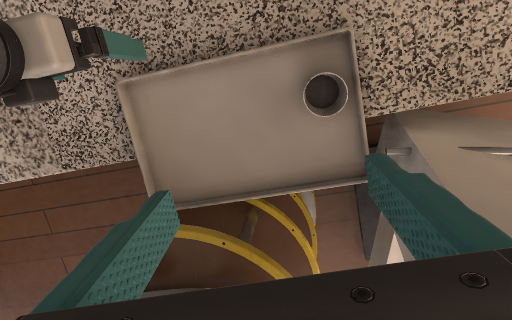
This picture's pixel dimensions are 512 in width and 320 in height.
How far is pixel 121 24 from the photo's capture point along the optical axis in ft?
2.040

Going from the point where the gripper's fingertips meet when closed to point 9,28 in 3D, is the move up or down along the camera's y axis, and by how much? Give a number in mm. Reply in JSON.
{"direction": "up", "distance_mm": 127}

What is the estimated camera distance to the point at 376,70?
0.583m

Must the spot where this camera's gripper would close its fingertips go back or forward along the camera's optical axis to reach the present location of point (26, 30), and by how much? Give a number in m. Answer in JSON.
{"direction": "forward", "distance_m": 0.085}

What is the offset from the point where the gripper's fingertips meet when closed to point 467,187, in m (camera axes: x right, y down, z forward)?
(0.272, 0.018, 0.243)

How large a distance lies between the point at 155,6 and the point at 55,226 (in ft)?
5.082

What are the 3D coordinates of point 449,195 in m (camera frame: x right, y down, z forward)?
(0.068, 0.013, 0.114)

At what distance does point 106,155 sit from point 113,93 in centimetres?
13.5

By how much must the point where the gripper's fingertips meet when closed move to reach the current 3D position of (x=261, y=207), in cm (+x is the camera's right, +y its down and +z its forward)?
(0.7, 9.9, 61.6)

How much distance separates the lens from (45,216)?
1.705 m

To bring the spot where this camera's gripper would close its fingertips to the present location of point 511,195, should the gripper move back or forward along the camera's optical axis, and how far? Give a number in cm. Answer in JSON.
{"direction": "forward", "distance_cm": 23.3}

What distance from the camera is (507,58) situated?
55.1cm

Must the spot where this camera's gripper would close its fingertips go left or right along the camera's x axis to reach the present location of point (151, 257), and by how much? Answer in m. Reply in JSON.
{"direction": "left", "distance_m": 0.055}

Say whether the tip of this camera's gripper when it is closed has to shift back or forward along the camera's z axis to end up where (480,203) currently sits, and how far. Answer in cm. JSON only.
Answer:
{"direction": "forward", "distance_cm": 21.0}

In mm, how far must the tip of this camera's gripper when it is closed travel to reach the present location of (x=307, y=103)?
401

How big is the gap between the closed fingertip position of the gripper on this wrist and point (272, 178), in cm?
47.2

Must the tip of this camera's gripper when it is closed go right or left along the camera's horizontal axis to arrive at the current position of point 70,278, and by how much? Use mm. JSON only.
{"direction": "left", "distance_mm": 71}

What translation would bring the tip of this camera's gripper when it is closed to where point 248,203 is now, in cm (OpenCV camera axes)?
(-2.5, 8.9, 61.6)

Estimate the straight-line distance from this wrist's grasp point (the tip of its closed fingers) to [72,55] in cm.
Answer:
23.9

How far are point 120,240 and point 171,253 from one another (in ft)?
1.641
